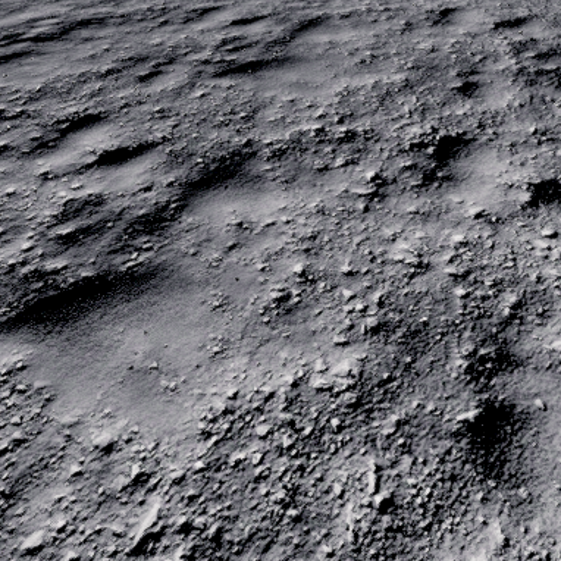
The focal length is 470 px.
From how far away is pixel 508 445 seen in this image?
250 centimetres

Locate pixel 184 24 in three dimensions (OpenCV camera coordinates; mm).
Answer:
(-1644, -4373, 7498)

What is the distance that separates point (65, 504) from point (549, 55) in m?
6.73

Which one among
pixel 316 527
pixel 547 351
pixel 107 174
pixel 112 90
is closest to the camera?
pixel 316 527

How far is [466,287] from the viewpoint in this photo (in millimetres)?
3199

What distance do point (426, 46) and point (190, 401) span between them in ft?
18.6

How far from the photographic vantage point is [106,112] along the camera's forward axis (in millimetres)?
5476

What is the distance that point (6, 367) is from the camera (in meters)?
3.12

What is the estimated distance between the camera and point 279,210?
3.94 m

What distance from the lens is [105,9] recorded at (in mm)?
8467

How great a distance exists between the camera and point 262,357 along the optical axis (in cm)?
299

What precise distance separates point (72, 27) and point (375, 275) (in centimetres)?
771

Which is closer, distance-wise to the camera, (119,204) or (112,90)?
(119,204)

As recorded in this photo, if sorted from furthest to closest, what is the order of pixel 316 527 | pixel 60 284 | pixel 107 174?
pixel 107 174
pixel 60 284
pixel 316 527

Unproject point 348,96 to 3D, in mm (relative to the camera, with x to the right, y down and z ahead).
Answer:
(800, -2173, 5262)

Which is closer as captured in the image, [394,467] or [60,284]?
[394,467]

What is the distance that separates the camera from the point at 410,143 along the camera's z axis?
14.7 ft

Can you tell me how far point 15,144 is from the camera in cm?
512

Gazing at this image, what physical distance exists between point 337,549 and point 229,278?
5.91 ft

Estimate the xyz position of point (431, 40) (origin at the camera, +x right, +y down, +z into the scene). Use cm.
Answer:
(212, -339, 620)

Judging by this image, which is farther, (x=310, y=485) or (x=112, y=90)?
(x=112, y=90)

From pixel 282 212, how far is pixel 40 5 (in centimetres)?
867

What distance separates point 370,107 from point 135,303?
3.34 meters
